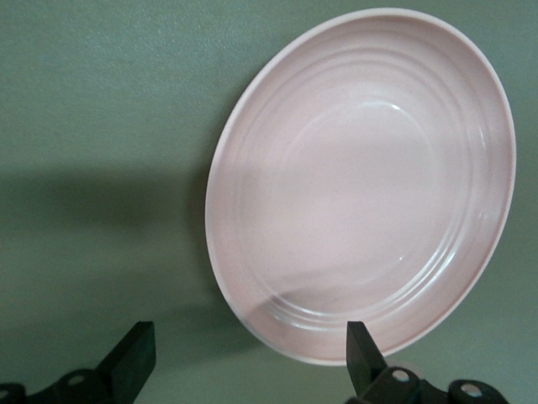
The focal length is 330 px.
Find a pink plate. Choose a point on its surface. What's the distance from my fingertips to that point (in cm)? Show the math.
Where the fingertips would meet: pixel (251, 329), depth ≈ 16.4 cm
Pink plate: pixel (361, 184), depth ≈ 19.6 cm
Ahead = object depth − fingertip depth = 19.6 − 16.4 = 3.2 cm
Right of the fingertips ≈ 6.5 cm
Down from the fingertips ≈ -7.5 cm
Straight-line distance = √(ahead² + right² + down²) = √(3.2² + 6.5² + (-7.5)²) = 10.4 cm
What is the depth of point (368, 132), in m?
0.189
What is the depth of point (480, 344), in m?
0.277
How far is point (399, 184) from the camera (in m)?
0.206
